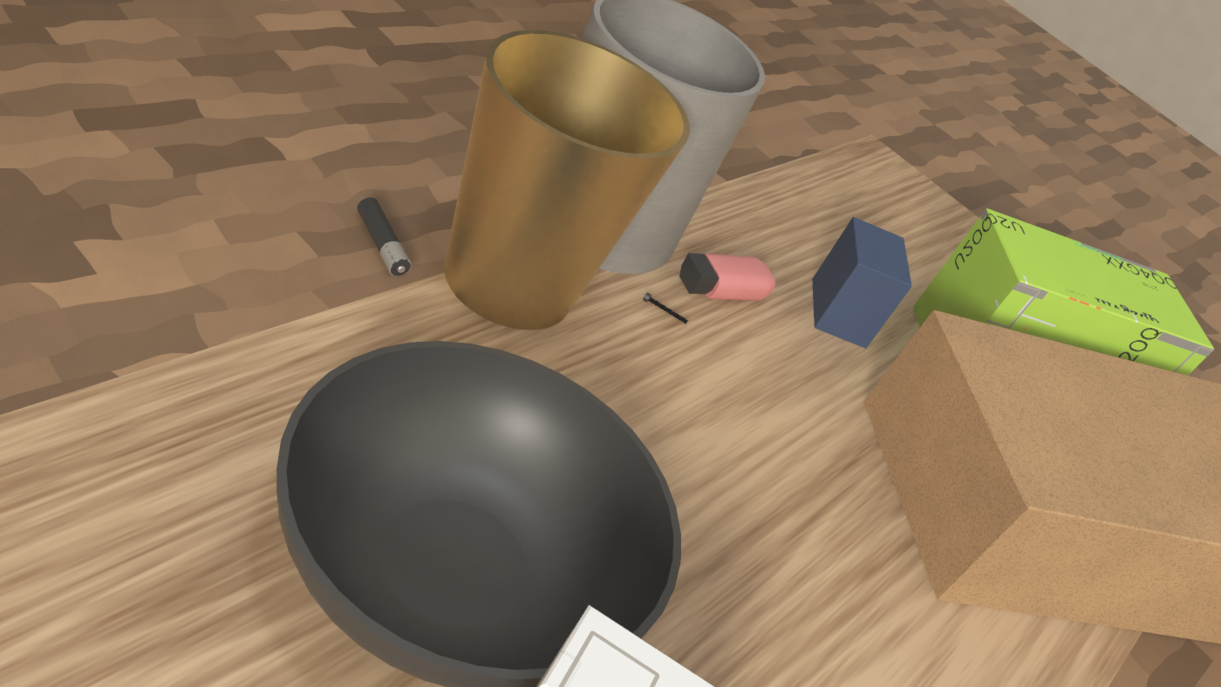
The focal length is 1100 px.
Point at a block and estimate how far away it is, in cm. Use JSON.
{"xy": [860, 282], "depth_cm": 57.5}
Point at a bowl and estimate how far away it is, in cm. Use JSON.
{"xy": [471, 511], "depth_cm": 41.0}
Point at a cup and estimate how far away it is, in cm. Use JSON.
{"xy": [551, 180], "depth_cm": 43.6}
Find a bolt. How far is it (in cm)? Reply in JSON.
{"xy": [664, 308], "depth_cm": 55.2}
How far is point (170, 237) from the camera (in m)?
0.46
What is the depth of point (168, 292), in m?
0.44
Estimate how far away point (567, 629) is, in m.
0.38
